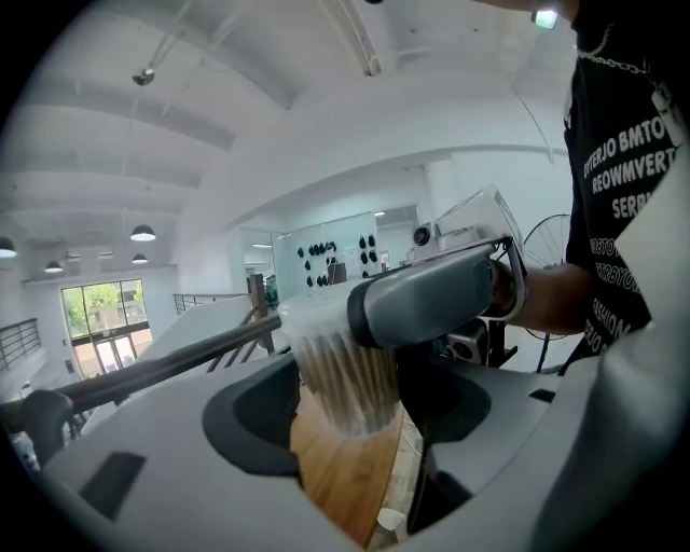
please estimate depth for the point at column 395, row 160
It's 50.5 inches away.
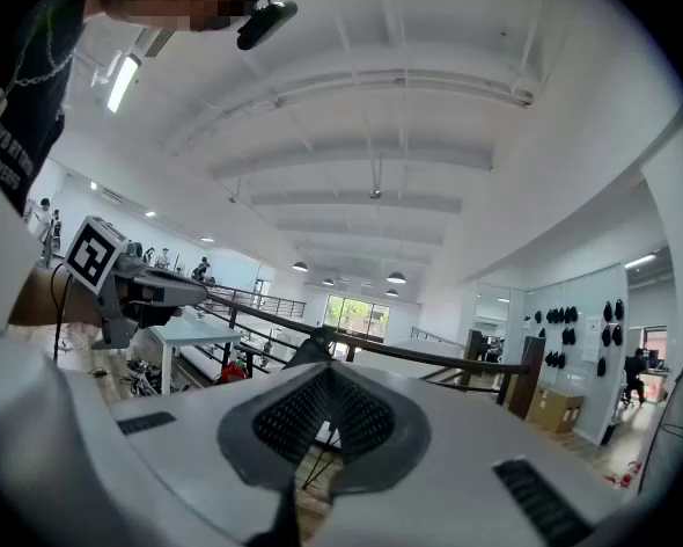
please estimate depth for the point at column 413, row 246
It's 217.2 inches away.
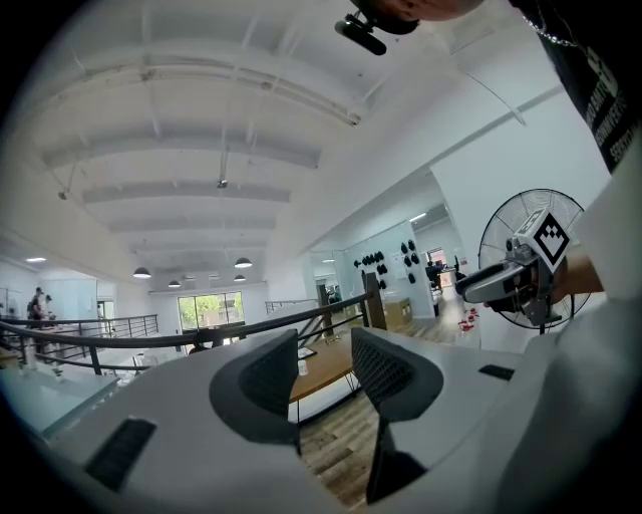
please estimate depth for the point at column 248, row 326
It's 43.9 inches away.
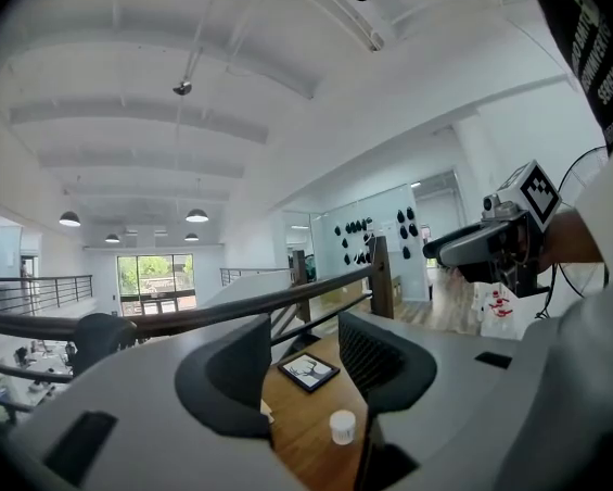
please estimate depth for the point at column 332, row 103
It's 68.6 inches away.
